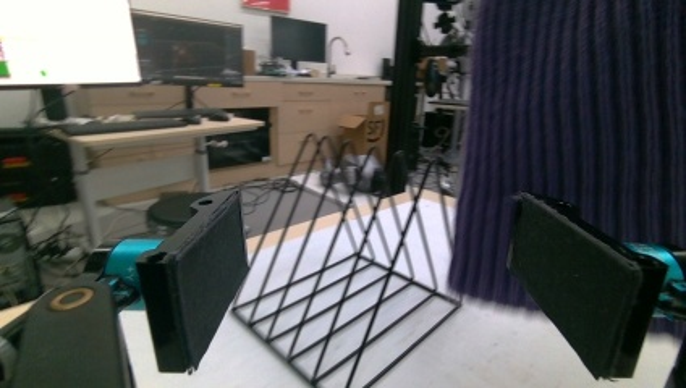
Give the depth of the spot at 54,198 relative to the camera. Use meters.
~2.21 meters
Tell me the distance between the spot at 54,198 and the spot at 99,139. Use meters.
~1.44 meters
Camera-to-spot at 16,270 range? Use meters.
~1.29 meters
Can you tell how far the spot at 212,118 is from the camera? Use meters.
~1.75 meters
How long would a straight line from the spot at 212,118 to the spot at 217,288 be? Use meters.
~1.83 meters
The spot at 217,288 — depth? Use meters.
~0.08 meters
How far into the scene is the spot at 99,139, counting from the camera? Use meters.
~1.20 meters
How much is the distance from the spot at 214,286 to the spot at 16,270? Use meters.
~1.71 meters
